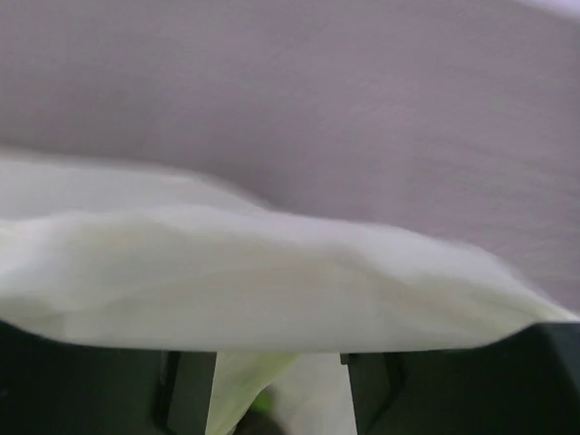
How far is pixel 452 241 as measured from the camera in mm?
291

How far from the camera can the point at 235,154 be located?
0.26m

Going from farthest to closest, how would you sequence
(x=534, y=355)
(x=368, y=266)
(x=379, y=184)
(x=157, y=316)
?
(x=379, y=184) → (x=368, y=266) → (x=157, y=316) → (x=534, y=355)

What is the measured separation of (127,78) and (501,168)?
287mm

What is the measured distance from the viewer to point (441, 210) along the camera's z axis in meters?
0.29

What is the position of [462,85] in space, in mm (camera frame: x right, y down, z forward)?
(138, -106, 309)

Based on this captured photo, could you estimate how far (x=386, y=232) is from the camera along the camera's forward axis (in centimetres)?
27.3

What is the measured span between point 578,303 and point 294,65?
29.6cm

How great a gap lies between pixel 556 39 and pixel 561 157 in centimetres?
10.6

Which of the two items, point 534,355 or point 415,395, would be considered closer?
point 534,355

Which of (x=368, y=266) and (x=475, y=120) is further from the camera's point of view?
(x=475, y=120)

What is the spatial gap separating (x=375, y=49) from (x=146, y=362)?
28.9 centimetres

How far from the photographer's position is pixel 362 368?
10.7 cm

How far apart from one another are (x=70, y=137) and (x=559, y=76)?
390mm

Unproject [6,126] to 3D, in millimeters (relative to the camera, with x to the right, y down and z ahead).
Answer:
(-171, -55, 230)

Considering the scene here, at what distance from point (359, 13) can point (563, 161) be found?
211mm

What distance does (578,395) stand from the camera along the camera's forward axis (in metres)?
0.03

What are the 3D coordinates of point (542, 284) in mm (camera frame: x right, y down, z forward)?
(202, 54, 306)

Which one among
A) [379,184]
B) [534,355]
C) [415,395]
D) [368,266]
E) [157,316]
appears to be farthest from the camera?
[379,184]

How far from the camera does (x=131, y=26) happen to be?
25.4cm

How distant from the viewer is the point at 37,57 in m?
0.24

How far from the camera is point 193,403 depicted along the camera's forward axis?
4.01 inches

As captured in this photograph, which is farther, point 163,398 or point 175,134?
point 175,134
